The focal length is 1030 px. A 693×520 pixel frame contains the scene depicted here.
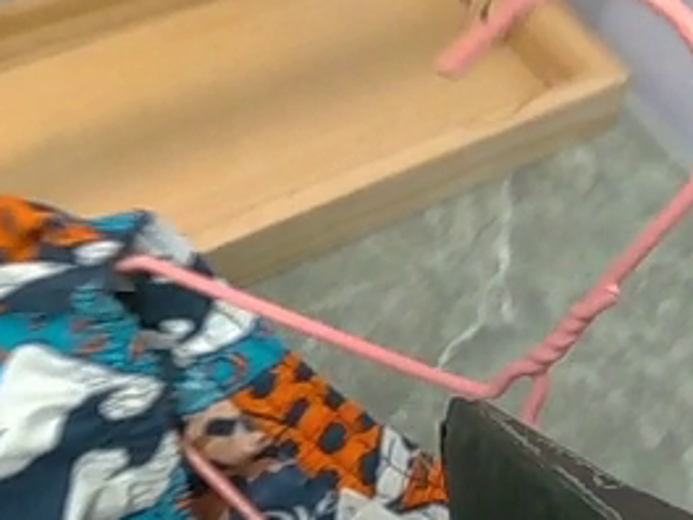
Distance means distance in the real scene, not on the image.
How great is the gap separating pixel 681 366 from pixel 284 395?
14.62 inches

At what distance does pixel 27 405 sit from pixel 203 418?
56 millimetres

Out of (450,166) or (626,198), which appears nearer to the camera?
(450,166)

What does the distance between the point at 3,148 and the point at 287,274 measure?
19.8 cm

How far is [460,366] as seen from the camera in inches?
23.80

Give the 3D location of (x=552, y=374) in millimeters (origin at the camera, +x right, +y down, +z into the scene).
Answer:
(116, 66, 612)

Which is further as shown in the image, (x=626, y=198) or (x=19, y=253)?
(x=626, y=198)

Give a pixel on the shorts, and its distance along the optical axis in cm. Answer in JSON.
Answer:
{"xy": [38, 471], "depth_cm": 31.1}

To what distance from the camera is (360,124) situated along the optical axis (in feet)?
2.274

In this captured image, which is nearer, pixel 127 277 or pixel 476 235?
pixel 127 277

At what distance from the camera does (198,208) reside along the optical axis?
0.631 metres

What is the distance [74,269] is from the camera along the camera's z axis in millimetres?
325

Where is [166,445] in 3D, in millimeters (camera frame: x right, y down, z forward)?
(-57, 59, 321)

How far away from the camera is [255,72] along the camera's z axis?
2.312ft

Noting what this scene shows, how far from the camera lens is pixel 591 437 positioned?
1.945ft

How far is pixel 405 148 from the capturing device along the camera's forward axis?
62.6cm

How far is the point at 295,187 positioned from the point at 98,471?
35.8cm

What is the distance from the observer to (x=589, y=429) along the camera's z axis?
59.5 cm

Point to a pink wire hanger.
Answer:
(565, 334)
